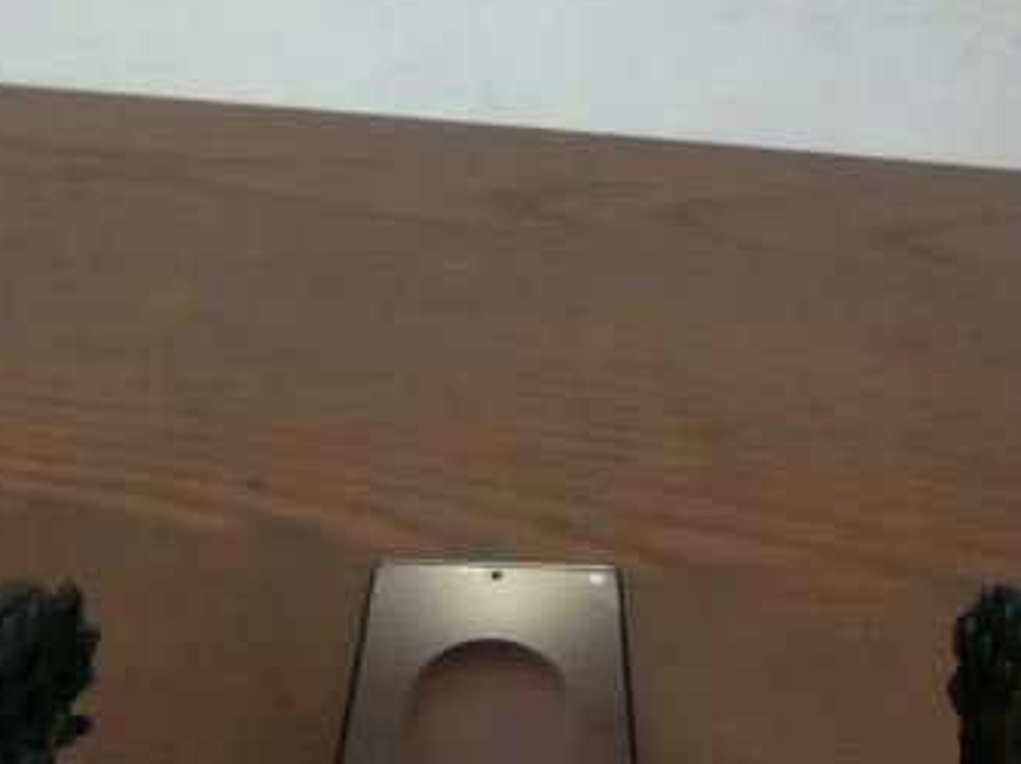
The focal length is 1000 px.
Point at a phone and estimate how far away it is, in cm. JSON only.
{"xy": [487, 741], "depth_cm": 26.3}
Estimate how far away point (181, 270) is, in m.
0.45
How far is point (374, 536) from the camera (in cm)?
32.4
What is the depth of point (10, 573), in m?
0.30
